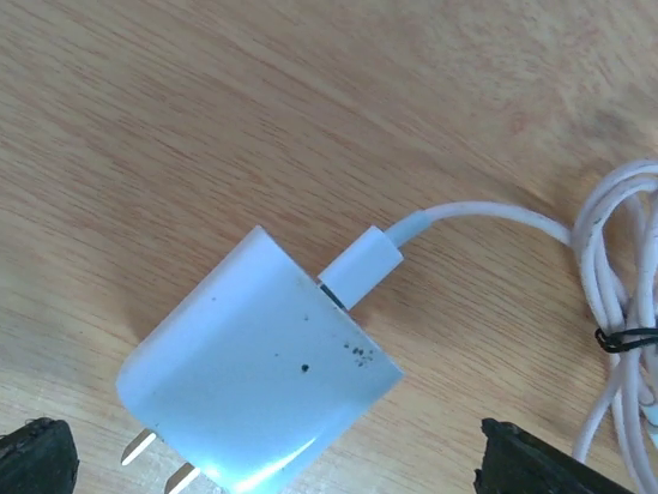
how far left or right do the fingers have to go to be in line with the plug
Tell me briefly.
Maybe 3 mm to the left.
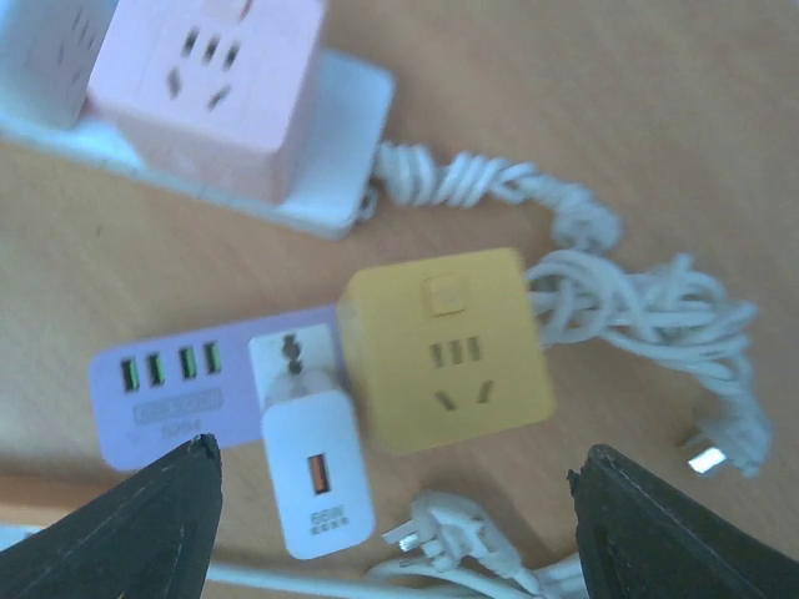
how far left or right do the fingers have to go to be in line with the plug located at (308, 424)
Tell me briefly.
Maybe 28 mm to the left.
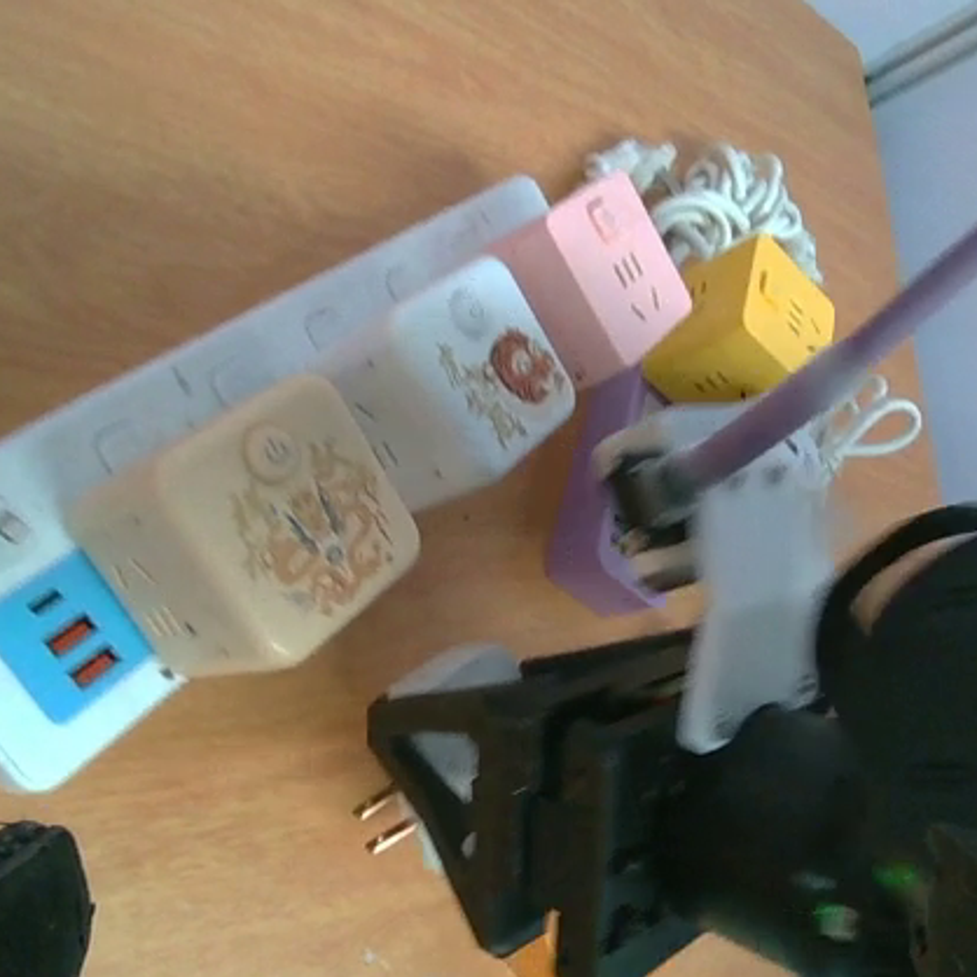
how far left or right do the fingers have to go to be in line with the long white power strip
Tell me briefly.
Maybe 114 mm to the left.
